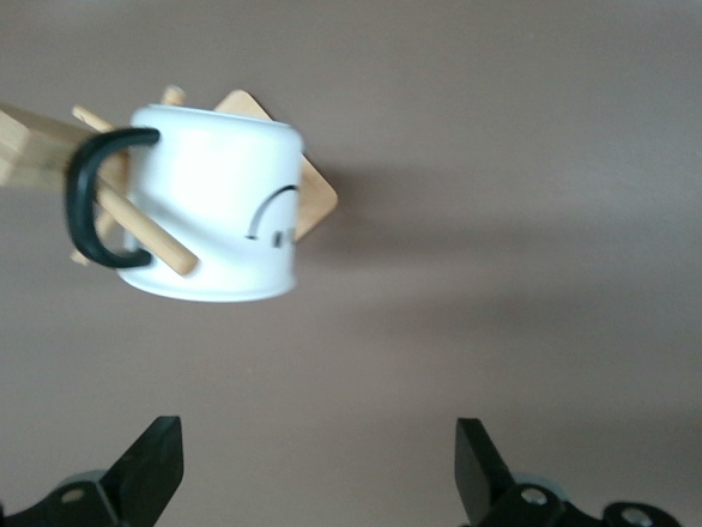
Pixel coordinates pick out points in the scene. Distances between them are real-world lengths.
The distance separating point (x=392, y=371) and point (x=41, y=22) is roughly 54.5 centimeters.
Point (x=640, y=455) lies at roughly 51.4 centimeters from the camera.
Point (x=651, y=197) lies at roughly 48.9 centimeters from the camera.
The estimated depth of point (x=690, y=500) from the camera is 51.6 centimeters.
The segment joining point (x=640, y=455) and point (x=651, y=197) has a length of 28.6 centimeters.
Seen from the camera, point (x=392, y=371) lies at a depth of 51.9 centimeters.
